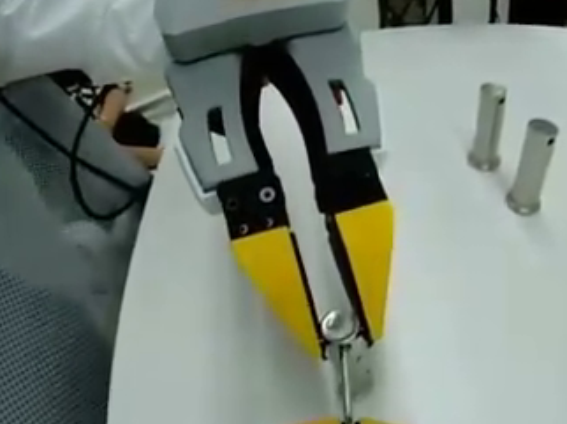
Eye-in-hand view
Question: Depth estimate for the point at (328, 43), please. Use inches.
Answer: 5.9in.

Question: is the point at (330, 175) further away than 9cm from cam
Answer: Yes.

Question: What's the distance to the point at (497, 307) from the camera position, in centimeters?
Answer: 17.5cm.

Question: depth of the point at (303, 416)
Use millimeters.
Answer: 160mm.

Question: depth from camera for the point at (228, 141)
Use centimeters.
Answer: 13.9cm.

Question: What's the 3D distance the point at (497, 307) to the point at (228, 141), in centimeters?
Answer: 15.9cm.

